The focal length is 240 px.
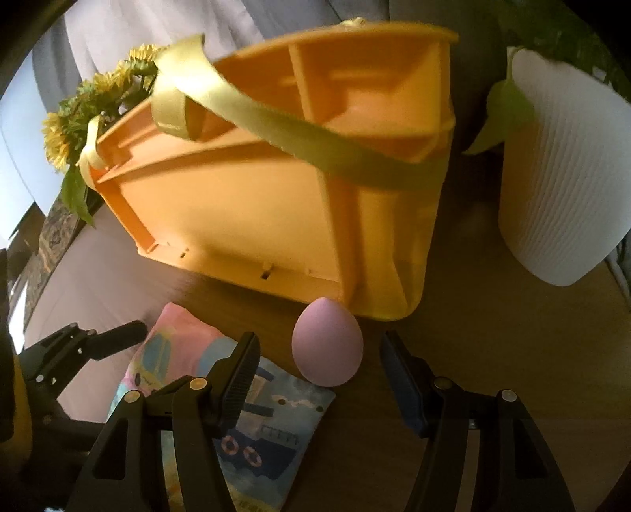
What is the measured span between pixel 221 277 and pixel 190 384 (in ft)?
0.36

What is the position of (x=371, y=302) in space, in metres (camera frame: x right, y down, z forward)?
(0.029, 0.018, 0.134)

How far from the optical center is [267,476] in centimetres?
8.7

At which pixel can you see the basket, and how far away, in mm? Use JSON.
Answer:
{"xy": [276, 197], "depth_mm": 106}

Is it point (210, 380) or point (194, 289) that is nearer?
point (210, 380)

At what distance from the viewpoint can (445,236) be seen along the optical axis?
0.18m

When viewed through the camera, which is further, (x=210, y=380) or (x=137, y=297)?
(x=137, y=297)

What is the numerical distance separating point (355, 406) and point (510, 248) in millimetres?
170

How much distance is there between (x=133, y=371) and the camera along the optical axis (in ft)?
0.46

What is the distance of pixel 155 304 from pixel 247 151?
6.90 inches

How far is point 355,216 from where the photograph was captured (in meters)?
0.09

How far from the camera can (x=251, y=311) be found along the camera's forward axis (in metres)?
0.16

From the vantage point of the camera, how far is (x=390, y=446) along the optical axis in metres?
0.10

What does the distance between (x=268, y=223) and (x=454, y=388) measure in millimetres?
114

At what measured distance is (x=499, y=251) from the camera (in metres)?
0.16

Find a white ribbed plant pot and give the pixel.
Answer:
[564, 177]

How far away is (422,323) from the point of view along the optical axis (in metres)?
0.14

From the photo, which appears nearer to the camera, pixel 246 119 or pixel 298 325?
pixel 246 119

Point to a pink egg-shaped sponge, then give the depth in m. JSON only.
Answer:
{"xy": [327, 343], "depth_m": 0.106}

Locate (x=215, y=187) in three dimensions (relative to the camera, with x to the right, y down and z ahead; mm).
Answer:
(-54, -44, 114)
